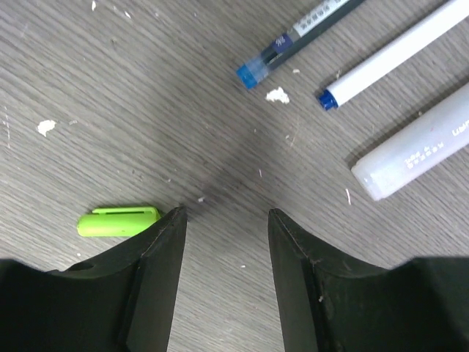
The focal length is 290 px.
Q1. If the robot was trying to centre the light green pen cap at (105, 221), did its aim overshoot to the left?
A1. no

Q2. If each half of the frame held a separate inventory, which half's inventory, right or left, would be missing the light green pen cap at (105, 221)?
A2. right

